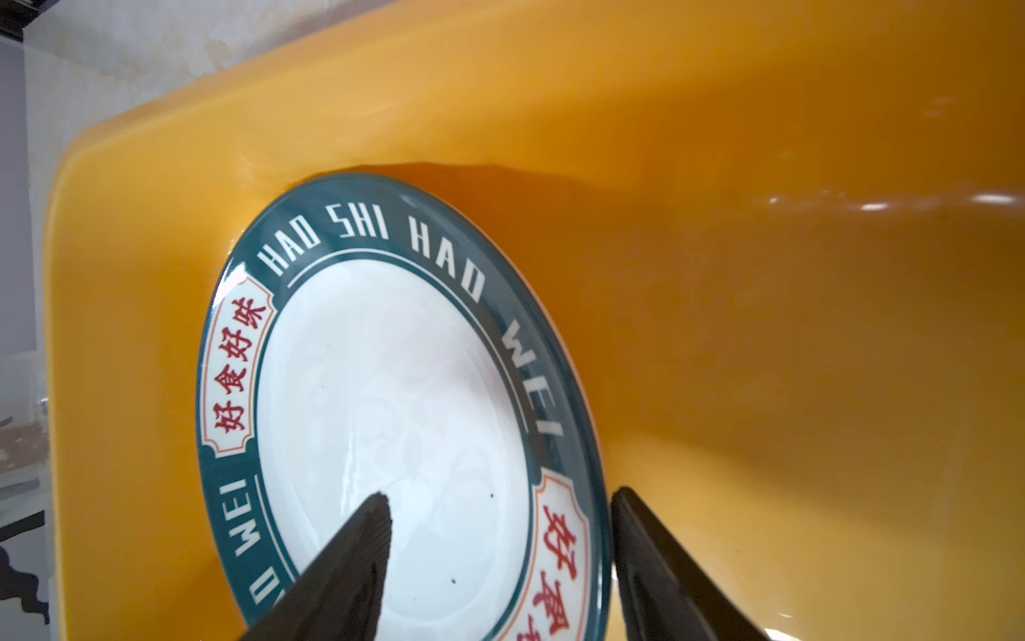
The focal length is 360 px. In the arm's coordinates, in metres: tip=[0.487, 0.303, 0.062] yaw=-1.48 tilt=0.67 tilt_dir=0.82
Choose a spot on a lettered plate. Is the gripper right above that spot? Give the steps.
Lettered plate: pixel (388, 389)
Going straight down, the gripper lands at: (521, 481)
Error right in the picture ≈ -0.058 m
Error up in the picture ≈ 0.020 m
Picture right, in the arm's axes = (cos(yaw), sin(yaw)) = (cos(-1.48), sin(-1.48)) = (0.091, -0.996)
Picture up, in the arm's axes = (-sin(yaw), cos(yaw)) = (0.996, 0.091)
Move = error right × picture right + error up × picture up = -0.058 × (0.091, -0.996) + 0.020 × (0.996, 0.091) = (0.015, 0.060) m
Goal = tip + move = (0.487, 0.303) + (0.015, 0.060) = (0.502, 0.363) m
Distance to move = √(0.015² + 0.060²) = 0.062 m
Lined up (within 0.02 m)? 0.062 ≥ 0.02, so no
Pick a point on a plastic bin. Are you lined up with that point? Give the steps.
Plastic bin: pixel (777, 333)
Going straight down, the gripper lands at: (521, 481)
Error right in the picture ≈ 0.067 m
Error up in the picture ≈ 0.043 m
Picture right, in the arm's axes = (cos(yaw), sin(yaw)) = (cos(-1.48), sin(-1.48)) = (0.091, -0.996)
Picture up, in the arm's axes = (-sin(yaw), cos(yaw)) = (0.996, 0.091)
Move = error right × picture right + error up × picture up = 0.067 × (0.091, -0.996) + 0.043 × (0.996, 0.091) = (0.049, -0.063) m
Goal = tip + move = (0.487, 0.303) + (0.049, -0.063) = (0.536, 0.240) m
Distance to move = √(0.049² + (-0.063)²) = 0.080 m
Lined up (within 0.02 m)? 0.080 ≥ 0.02, so no
